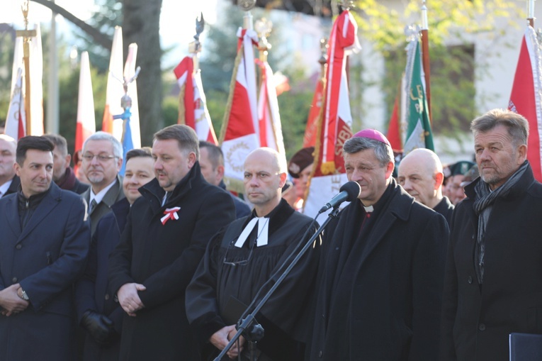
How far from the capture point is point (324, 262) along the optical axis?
1045 cm

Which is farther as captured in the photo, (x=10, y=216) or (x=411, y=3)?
(x=411, y=3)

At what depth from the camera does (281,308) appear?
1068 cm

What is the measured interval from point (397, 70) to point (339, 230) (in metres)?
25.8

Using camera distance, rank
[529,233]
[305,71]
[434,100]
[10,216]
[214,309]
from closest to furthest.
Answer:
[529,233], [214,309], [10,216], [434,100], [305,71]

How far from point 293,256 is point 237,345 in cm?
79

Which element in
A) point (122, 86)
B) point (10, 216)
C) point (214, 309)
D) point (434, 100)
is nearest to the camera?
point (214, 309)

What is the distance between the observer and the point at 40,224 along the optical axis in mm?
12883

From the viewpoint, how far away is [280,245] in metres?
11.0

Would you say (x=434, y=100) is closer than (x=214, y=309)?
No

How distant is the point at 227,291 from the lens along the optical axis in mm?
11203

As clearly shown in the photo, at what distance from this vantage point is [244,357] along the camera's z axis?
35.9ft

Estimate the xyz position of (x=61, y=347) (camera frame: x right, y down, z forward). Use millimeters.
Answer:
(-1627, 1302, 12711)

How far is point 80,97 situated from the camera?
20.9m

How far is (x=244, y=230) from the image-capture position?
11.6 metres

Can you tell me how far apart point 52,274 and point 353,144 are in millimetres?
3396

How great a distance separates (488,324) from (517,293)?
9.8 inches

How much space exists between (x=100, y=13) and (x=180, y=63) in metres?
35.0

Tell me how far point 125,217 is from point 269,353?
3.28 meters

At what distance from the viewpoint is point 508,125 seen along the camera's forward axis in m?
8.88

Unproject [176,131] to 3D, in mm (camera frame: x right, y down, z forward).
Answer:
(-730, -376, 12547)

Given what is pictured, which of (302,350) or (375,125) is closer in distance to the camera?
(302,350)

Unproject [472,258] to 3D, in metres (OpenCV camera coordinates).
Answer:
(1.11, 0.43, 8.96)
